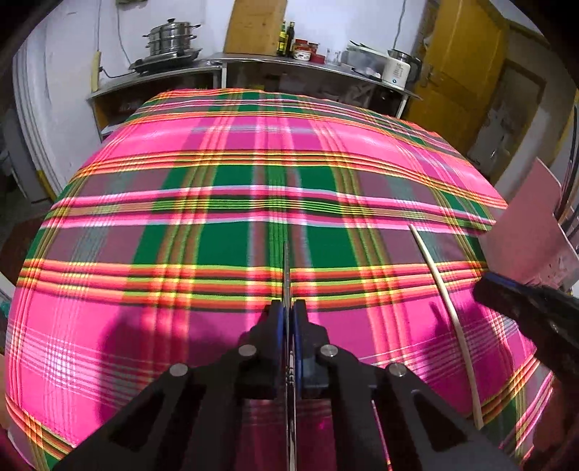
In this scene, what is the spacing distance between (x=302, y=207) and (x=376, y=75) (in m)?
1.303

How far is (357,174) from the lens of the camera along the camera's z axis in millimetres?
215

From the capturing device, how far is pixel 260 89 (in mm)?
1101

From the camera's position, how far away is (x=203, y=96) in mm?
346

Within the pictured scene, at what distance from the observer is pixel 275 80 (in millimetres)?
1072

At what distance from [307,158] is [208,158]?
102mm

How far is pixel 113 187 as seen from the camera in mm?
164

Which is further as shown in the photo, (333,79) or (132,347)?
(333,79)

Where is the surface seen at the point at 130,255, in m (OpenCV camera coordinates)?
(-0.109, 0.005, 0.129)

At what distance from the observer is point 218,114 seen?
282 mm

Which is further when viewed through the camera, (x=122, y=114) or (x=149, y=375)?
(x=122, y=114)

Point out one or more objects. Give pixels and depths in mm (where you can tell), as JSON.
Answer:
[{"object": "thin metal chopstick", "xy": [286, 268], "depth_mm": 140}, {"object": "plaid tablecloth", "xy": [181, 181], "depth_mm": 178}, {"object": "steamer pot", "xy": [170, 40]}, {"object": "kettle", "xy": [396, 71]}, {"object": "yellow door", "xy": [460, 73]}, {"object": "pale wooden chopstick", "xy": [447, 301], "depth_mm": 141}]

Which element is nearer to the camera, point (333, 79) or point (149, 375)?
point (149, 375)

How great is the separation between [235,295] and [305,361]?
0.065 meters

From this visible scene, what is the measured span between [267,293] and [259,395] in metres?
0.069

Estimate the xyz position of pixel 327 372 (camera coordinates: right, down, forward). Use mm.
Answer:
(15, 44, 70)

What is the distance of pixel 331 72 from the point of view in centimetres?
79.9

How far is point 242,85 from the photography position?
1.047 metres
